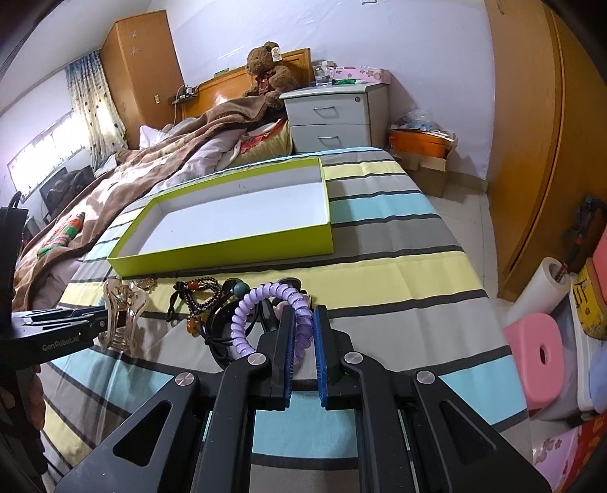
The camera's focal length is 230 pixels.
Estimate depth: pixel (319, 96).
Close to 817 millimeters.

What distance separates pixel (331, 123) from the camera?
About 888 millimeters from the camera.

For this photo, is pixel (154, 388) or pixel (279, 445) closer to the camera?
Looks like pixel (279, 445).

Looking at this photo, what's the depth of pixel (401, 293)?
Depth: 163 millimeters.

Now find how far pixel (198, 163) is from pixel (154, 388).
About 745 millimeters.

